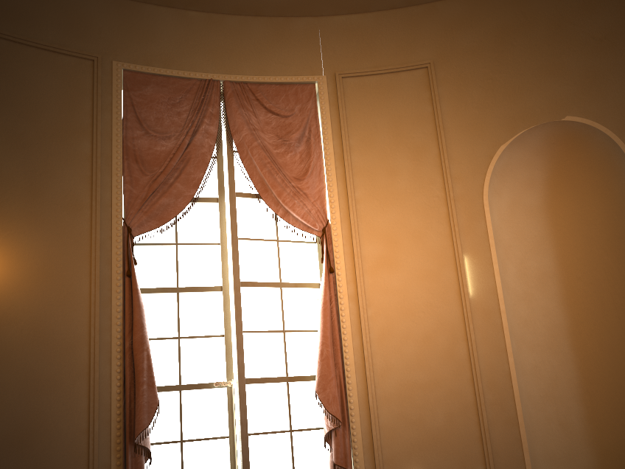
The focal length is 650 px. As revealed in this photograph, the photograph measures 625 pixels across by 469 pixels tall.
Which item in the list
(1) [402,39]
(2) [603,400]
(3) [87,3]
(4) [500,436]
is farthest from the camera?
(1) [402,39]

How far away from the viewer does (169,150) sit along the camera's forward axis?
4269 millimetres

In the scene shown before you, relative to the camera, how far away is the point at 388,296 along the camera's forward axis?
4172 millimetres

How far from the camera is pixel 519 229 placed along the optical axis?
4.46m

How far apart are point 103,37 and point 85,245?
144cm

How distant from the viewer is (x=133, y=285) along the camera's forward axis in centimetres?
387

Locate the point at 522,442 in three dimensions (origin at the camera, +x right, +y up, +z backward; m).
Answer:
(1.25, -1.23, -3.75)

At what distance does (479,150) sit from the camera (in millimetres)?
4358

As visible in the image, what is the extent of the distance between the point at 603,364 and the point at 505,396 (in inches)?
30.9

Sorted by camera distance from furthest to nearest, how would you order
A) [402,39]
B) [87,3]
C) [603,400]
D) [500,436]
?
[402,39] → [87,3] → [603,400] → [500,436]

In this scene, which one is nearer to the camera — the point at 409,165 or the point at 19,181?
the point at 19,181

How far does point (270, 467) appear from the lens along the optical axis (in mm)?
3922

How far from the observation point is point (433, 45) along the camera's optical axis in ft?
15.3

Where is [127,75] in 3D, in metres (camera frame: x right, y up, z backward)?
(-1.20, 1.03, -4.41)

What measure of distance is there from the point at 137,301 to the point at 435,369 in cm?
183

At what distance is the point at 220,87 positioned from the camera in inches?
181

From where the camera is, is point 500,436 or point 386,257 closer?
point 500,436

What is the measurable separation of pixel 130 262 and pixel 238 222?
755 mm

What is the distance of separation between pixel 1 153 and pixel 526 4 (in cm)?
350

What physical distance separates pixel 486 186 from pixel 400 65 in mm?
1094

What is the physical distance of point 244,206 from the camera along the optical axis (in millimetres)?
4438

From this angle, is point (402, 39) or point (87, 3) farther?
point (402, 39)

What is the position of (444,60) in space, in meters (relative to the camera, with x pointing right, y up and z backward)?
(0.94, 1.23, -4.62)
